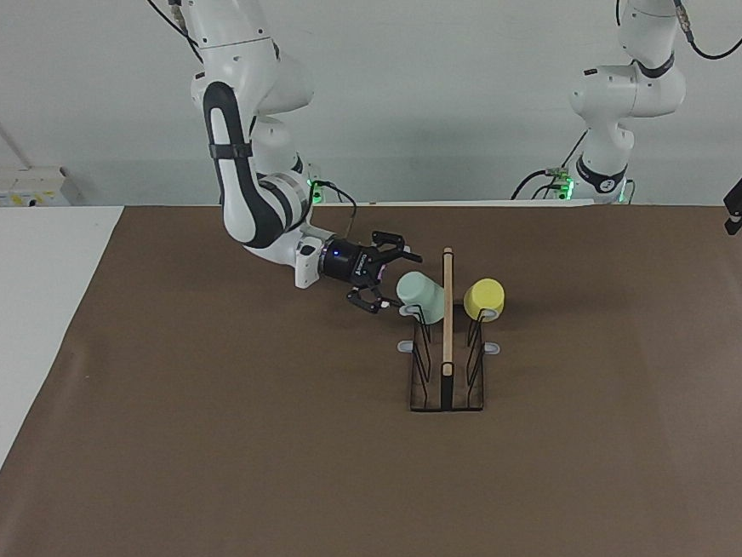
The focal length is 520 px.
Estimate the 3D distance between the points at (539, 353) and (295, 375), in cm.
46.7
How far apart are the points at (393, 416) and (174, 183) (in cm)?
149.8
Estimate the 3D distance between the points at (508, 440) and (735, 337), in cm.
51.8
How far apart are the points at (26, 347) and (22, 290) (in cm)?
15.3
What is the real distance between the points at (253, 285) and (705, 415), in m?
0.92
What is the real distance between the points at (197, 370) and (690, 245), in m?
1.07
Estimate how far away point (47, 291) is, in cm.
107.6
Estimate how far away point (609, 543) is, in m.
0.82
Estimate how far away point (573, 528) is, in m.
0.83
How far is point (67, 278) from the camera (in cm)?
110.0
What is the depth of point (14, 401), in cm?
93.6
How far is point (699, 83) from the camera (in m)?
1.70
